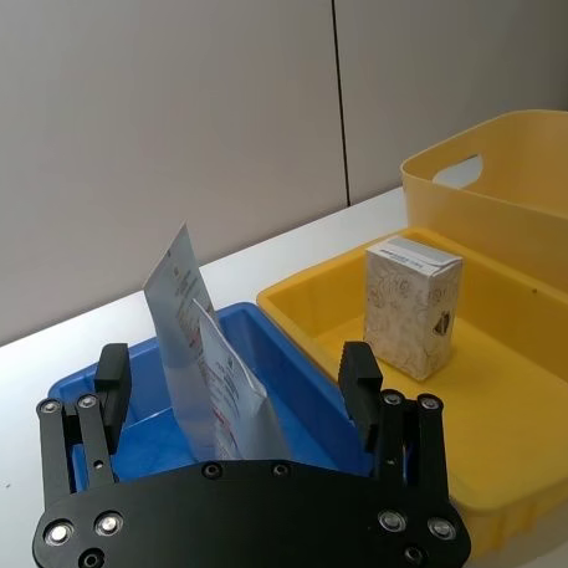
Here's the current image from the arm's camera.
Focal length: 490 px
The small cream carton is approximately 6.8 centimetres in width.
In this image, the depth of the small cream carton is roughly 35.5 centimetres.
